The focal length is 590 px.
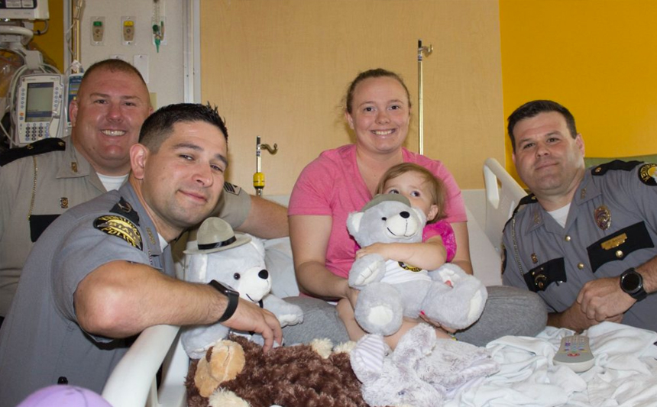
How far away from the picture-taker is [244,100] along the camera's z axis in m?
3.96

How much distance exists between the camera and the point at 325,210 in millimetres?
2199

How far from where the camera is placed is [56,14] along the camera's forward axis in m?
4.17

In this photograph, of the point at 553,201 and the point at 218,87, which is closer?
the point at 553,201

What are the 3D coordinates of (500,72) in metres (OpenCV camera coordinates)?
(1.24, -0.94, 4.22)

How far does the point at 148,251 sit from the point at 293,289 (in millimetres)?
953

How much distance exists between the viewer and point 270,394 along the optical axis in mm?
1282

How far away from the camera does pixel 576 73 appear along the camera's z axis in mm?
3939

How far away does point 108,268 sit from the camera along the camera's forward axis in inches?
50.3

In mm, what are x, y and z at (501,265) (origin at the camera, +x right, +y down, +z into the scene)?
(764, 273, 2596)

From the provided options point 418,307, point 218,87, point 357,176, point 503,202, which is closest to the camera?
point 418,307

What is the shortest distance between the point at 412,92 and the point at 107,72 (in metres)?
2.16

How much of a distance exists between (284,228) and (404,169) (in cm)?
81

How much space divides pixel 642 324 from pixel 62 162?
7.76ft

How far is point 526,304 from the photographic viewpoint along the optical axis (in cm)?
196

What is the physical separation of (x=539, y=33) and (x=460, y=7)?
58cm

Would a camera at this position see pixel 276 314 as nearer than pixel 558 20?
Yes

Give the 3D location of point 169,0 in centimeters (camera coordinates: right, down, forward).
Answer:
(-106, -136, 392)

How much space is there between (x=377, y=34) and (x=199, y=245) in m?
2.87

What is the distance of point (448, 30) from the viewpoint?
4.18 m

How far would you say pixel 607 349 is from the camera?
5.52 ft

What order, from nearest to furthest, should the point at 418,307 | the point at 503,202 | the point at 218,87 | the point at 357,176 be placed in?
the point at 418,307, the point at 357,176, the point at 503,202, the point at 218,87

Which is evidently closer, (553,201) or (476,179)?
(553,201)
